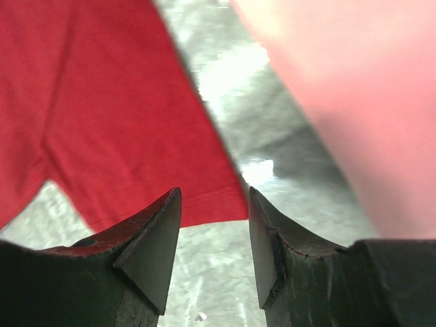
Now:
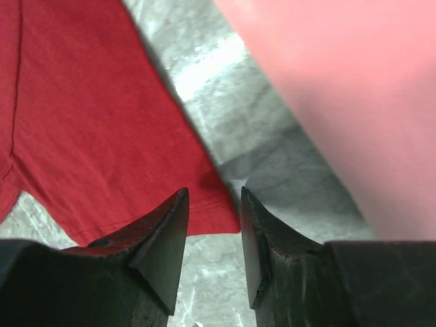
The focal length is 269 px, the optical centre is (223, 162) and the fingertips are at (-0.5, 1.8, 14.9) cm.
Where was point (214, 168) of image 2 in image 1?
[229, 160]
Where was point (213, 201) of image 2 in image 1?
[226, 189]
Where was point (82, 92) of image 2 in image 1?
[116, 89]
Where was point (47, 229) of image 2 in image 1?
[65, 219]
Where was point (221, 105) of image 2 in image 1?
[239, 103]
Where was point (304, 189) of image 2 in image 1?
[308, 180]
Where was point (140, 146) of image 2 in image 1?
[164, 139]
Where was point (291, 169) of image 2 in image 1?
[297, 162]
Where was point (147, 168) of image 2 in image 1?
[168, 160]
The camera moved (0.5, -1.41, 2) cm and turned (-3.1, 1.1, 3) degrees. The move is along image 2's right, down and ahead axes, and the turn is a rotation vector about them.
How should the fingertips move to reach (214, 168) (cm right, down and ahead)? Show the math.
Same point in image 1: (229, 160)
Lens distortion: small
With the camera's turn undone = (229, 160) rotated by (3.1, -1.1, -3) degrees = (223, 145)
Shift in y = 145 - 168 = -23 px
Pixels from centre = 145 - 162 = -17 px
Depth = (focal length * move down - pixels from centre * move ahead) / shift = (269 * (-1.41) - (-17) * 2) / (-23) = (-379.29 - (-34)) / (-23) = -345.29 / (-23) = 15.0 cm
Right of the camera = (x - centre x) * depth / focal length = (214 - 223) * 15.0 / 269 = -0.5 cm
Down from the camera = (y - centre y) * depth / focal length = (168 - 162) * 15.0 / 269 = 0.3 cm
From the fingertips = (right, down, depth) - fingertips = (-0.5, 0.3, 15.0) - (-0.5, 1.8, 14.9) = (0.0, -1.5, 0.1) cm
Would the fingertips close on that exact spot? maybe
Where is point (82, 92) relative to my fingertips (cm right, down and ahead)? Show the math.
Same point in image 1: (116, 89)
Lens distortion: small
With the camera's turn undone = (116, 89) rotated by (3.1, -1.1, -3) degrees = (104, 78)
Shift in x = 104 - 82 = 22 px
Pixels from centre = 104 - 223 = -119 px
Depth = (focal length * move right - pixels from centre * move ahead) / shift = (269 * 0.5 - (-119) * 2) / 22 = (134.5 - (-238)) / 22 = 372.5 / 22 = 16.9 cm
Right of the camera ~ -9.0 cm
Down from the camera ~ -4.5 cm
From the fingertips = (right, down, depth) - fingertips = (-9.0, -4.5, 16.9) - (-0.5, 1.8, 14.9) = (-8.5, -6.3, 2.0) cm
Would the fingertips close on that exact spot? no
